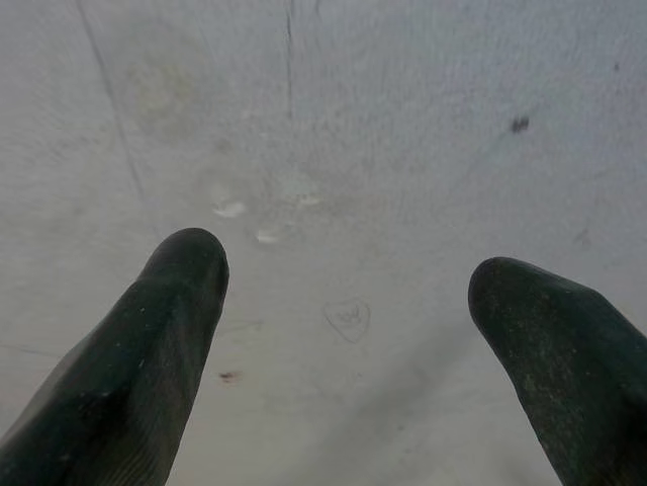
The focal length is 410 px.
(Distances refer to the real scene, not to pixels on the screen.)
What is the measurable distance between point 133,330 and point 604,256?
241 mm

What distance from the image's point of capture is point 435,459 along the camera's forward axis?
35.3cm

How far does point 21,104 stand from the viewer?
0.560 feet

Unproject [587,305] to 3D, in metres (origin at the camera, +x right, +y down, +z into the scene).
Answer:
(0.045, 0.011, 0.070)

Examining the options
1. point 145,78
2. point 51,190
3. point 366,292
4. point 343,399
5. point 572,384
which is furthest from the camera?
point 343,399

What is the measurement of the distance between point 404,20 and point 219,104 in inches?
3.16

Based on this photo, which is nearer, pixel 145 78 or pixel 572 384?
pixel 572 384

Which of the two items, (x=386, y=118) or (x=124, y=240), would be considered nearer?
(x=386, y=118)

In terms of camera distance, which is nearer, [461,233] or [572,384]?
[572,384]

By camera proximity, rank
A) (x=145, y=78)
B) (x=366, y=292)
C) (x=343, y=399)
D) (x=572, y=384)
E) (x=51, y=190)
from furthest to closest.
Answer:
1. (x=343, y=399)
2. (x=366, y=292)
3. (x=51, y=190)
4. (x=145, y=78)
5. (x=572, y=384)

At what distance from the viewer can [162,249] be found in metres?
0.090

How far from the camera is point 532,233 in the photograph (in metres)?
0.212

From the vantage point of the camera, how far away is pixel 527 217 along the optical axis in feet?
0.676

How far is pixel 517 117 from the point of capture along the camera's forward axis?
175 mm

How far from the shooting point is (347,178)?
0.632 feet

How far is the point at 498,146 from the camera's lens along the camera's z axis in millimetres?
183

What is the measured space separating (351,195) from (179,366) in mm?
140

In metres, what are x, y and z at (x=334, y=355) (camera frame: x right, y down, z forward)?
(0.005, 0.075, 0.268)

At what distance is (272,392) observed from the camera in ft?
0.956

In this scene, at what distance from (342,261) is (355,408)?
142mm

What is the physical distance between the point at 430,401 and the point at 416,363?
0.156 feet

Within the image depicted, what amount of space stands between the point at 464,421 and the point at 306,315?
169 millimetres

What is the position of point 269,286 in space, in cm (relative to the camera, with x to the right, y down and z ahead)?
(-3.2, 2.6, 23.2)
